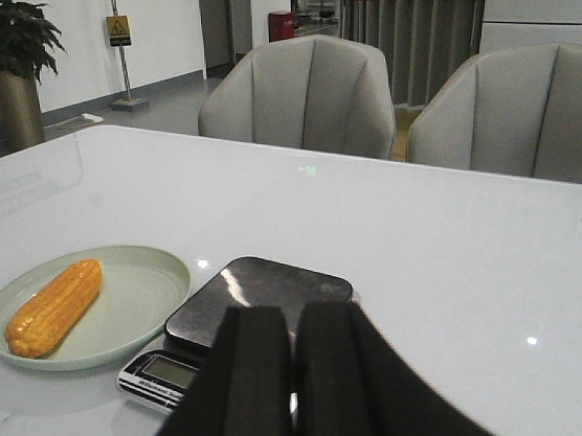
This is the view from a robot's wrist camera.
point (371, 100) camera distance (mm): 1136
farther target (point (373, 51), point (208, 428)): point (373, 51)
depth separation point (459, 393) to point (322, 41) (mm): 827
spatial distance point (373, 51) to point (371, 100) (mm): 148
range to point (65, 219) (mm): 743
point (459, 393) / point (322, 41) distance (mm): 1010
